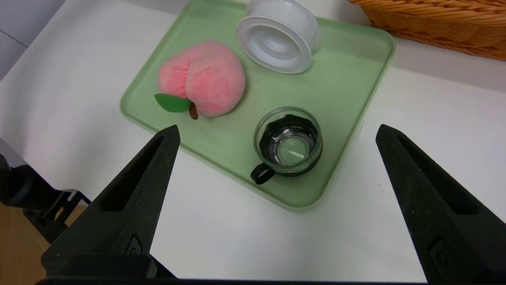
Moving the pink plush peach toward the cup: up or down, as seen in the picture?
Down
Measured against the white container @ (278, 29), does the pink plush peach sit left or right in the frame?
Left
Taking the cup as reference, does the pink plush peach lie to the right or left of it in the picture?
Left
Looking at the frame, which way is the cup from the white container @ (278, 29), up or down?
Down
